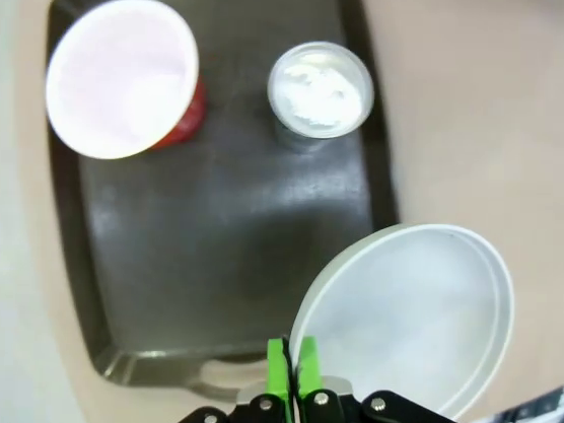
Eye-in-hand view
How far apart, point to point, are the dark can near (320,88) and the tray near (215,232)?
~158 millimeters
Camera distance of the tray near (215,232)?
It's about 300 millimeters away.
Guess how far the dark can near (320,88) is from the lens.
That's 188 millimeters.
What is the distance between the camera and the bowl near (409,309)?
That's 156 millimeters.
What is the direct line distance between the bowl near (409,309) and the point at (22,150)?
Close to 334 millimeters.
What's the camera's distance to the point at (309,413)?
Somewhere near 89 millimeters.
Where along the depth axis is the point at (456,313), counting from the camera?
Roughly 157 millimeters.
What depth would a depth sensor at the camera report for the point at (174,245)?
The point at (174,245) sits about 297 millimeters away.
